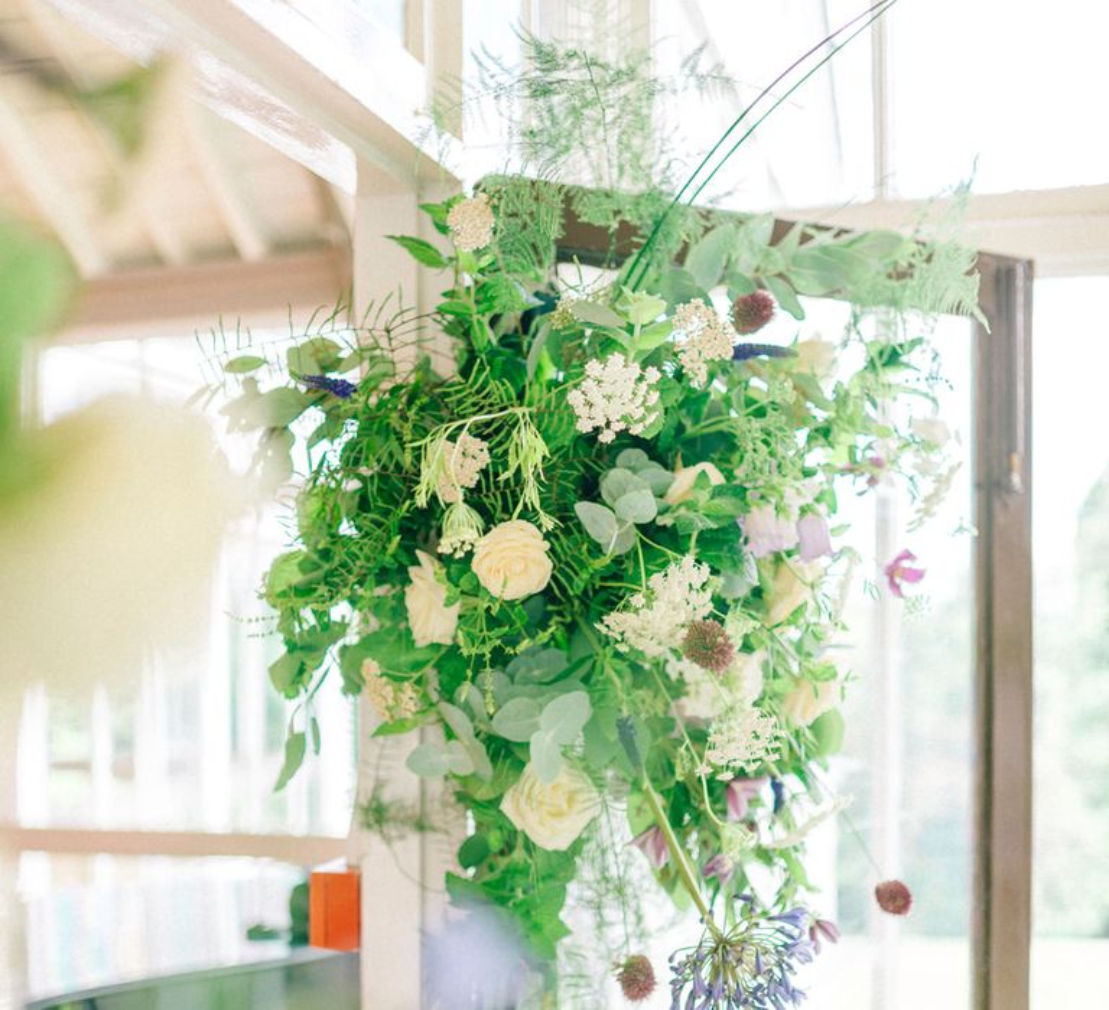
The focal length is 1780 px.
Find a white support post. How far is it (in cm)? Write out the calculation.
Position in the image: (392, 752)
Edges: (380, 175), (392, 1006)
Size in pixels = √((392 - 380)² + (1006 - 175)²) = 831 px
True size ≈ 76.2 cm
Distance = focal length · true size / size in pixels = 1780 · 76.2 / 831 = 163.2 cm
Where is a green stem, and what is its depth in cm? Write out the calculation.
Position in the image: (677, 853)
Edges: (643, 776), (714, 929)
Size in pixels = √((714 - 643)² + (929 - 776)²) = 169 px
True size ≈ 13.5 cm
Distance = focal length · true size / size in pixels = 1780 · 13.5 / 169 = 142.2 cm
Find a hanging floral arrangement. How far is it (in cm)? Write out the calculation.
Position in the image: (605, 553)
Edges: (591, 69), (634, 1000)
Size in pixels = √((634 - 591)² + (1000 - 69)²) = 932 px
True size ≈ 76.0 cm
Distance = focal length · true size / size in pixels = 1780 · 76.0 / 932 = 145.2 cm
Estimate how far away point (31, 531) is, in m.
0.736
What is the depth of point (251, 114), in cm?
136.7
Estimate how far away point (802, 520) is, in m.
1.478
